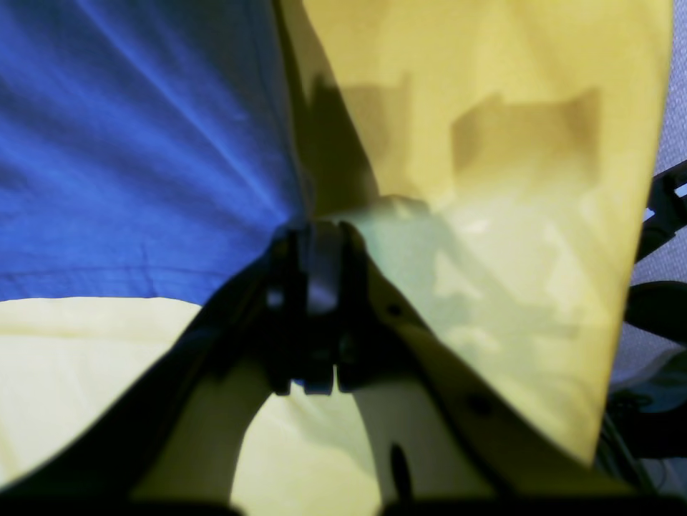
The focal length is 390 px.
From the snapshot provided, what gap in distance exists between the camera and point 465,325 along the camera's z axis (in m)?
0.176

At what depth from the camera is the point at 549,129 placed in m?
0.141

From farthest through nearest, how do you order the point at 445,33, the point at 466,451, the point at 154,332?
the point at 154,332 > the point at 445,33 > the point at 466,451

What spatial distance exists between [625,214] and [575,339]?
0.055 metres

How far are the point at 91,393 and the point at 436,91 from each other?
9.58 inches

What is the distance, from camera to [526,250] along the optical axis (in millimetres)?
159

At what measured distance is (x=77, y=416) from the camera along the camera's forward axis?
0.749 ft

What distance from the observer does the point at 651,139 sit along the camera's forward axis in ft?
0.451

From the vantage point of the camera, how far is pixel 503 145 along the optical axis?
146mm

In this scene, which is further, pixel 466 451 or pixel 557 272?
pixel 557 272

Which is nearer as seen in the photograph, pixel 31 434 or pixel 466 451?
pixel 466 451

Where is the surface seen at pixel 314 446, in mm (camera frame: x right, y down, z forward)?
(-16, 101, 207)

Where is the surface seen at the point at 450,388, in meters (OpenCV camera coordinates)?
(0.017, 0.021, 0.065)

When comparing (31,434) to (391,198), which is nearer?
(391,198)

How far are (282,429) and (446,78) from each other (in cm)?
18.2

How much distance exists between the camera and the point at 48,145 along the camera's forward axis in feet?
0.499

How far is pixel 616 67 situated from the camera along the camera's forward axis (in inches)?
5.19

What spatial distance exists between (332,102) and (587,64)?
84 millimetres

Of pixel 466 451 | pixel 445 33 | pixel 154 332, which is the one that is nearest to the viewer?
pixel 466 451

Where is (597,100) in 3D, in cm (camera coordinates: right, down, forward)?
(8.4, -5.2, 13.6)

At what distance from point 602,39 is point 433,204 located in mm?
72

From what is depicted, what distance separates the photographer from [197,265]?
0.549 feet

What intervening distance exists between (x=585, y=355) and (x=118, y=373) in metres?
0.234
